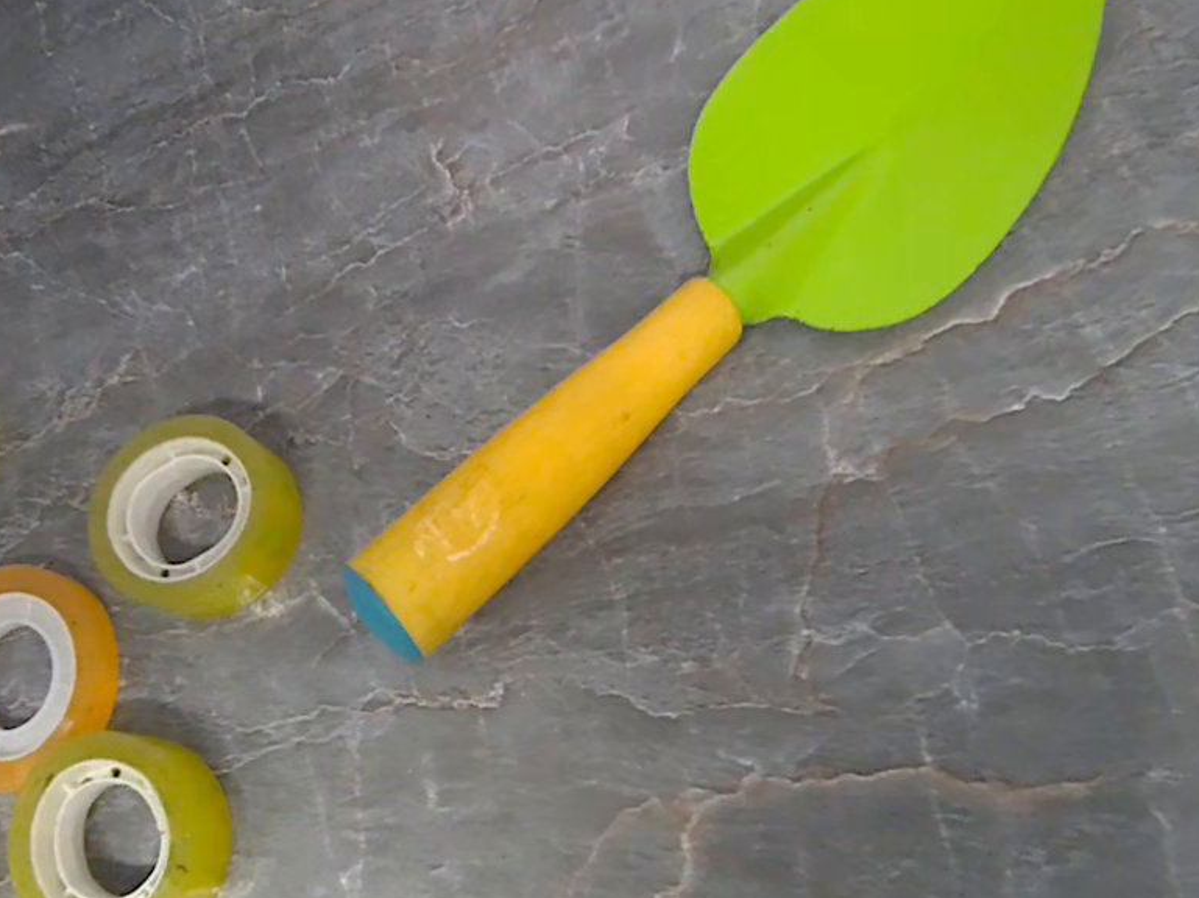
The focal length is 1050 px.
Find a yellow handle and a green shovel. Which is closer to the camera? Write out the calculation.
Yellow handle: pixel (431, 569), depth ≈ 21.2 cm
Green shovel: pixel (887, 116), depth ≈ 23.6 cm
Compare the depths: 21.2 < 23.6
Closer to the camera: yellow handle
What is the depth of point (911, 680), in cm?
22.3
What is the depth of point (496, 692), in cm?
24.3
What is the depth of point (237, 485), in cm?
26.9
